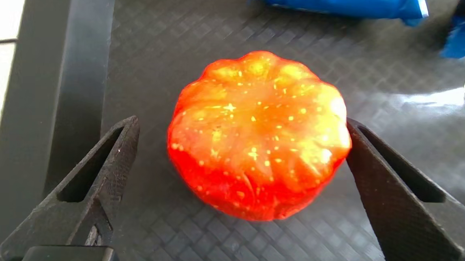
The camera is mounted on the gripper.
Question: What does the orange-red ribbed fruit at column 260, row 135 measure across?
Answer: 7.1 centimetres

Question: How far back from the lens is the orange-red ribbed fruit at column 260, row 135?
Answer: 10.0 centimetres

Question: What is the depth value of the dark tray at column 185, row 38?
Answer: 17.5 centimetres

